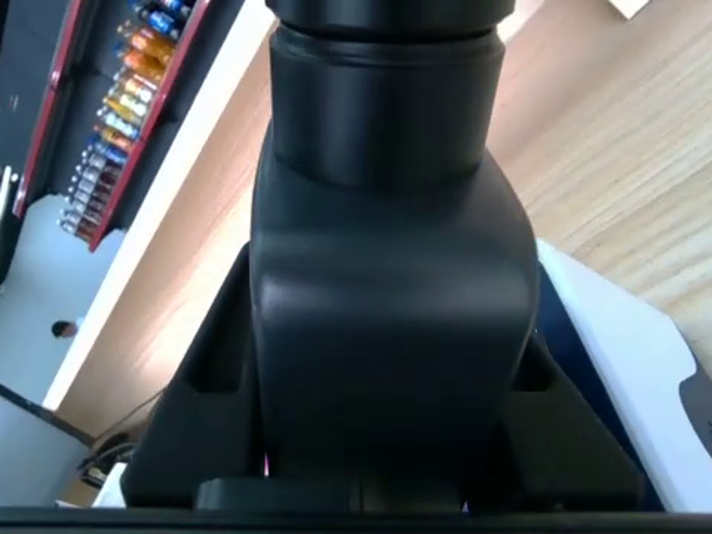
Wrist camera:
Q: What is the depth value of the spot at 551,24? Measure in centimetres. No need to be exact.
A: Looks like 34 centimetres.
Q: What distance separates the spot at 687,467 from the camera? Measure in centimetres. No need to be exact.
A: It's about 11 centimetres away.
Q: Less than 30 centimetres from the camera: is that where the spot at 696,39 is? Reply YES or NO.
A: YES
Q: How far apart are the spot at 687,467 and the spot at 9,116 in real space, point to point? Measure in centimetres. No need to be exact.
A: About 242 centimetres, straight-line.
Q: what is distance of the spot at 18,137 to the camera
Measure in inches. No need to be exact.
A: Maybe 76 inches.
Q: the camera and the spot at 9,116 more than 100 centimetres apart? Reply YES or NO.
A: YES
